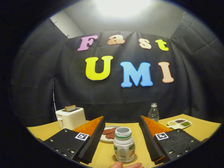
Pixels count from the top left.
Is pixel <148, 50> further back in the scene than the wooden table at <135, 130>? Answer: Yes
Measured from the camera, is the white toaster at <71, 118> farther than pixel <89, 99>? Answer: No
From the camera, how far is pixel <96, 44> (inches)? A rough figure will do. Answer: 34 inches
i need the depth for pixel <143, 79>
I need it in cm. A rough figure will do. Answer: 71 centimetres
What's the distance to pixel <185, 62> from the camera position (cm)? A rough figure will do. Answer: 60 centimetres
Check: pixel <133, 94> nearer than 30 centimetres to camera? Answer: No
